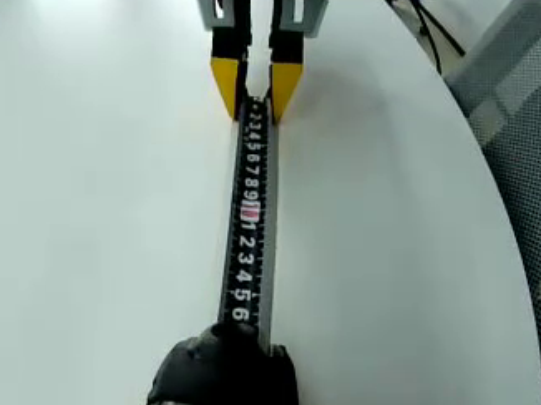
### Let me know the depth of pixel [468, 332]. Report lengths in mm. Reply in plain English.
Pixel [468, 332] appears at a camera distance of 174 millimeters.

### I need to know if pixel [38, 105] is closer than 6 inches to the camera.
no

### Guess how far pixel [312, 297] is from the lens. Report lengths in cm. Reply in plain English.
The depth of pixel [312, 297] is 18 centimeters.

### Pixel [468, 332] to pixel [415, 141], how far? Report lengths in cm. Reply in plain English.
Taking depth into account, pixel [468, 332] and pixel [415, 141] are 15 centimeters apart.

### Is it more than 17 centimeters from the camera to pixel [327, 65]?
yes

